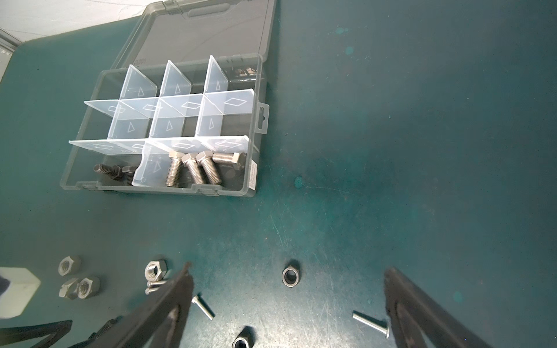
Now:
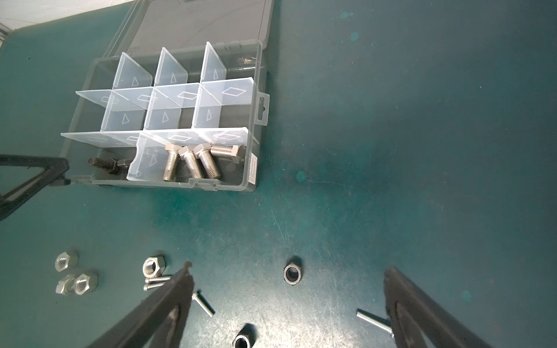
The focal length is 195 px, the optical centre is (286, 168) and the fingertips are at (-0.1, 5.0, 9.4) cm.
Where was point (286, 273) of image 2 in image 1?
[285, 276]
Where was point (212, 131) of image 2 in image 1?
[214, 139]
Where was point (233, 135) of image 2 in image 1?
[234, 143]
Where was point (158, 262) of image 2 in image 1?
[160, 266]
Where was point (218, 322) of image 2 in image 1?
[218, 324]
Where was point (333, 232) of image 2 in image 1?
[329, 236]
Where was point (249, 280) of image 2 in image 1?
[248, 284]
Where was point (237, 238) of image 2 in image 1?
[237, 242]
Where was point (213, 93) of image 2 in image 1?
[216, 103]
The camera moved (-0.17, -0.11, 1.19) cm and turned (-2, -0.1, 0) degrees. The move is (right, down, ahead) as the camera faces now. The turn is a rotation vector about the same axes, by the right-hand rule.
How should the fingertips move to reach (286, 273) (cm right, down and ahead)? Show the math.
Match in image 1: (285, 276)
Lens distortion: small
With the camera's turn undone = (285, 276) rotated by (2, 0.1, 0) degrees = (285, 267)
Disparity in y = 267 - 273 = -6 px, too small to triangulate
Estimated depth: about 23.8 cm
Right of the camera: about 0.0 cm
Down from the camera: about 12.1 cm
Offset = (right, down, depth) - fingertips = (0.0, 12.1, 23.8) - (-0.1, 5.0, 9.4) = (0.1, 7.1, 14.4) cm
Between the fingers? no
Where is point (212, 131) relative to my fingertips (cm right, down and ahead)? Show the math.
Match in image 1: (214, 139)
Lens distortion: small
With the camera's turn undone = (214, 139) rotated by (2, 0.1, 0) degrees = (214, 132)
Disparity in x = 214 - 212 = 2 px, too small to triangulate
Estimated depth: about 24.7 cm
Right of the camera: about -9.4 cm
Down from the camera: about -4.3 cm
Offset = (right, down, depth) - fingertips = (-9.4, -4.3, 24.7) - (-0.1, 5.0, 9.4) = (-9.3, -9.3, 15.3) cm
Between the fingers? no
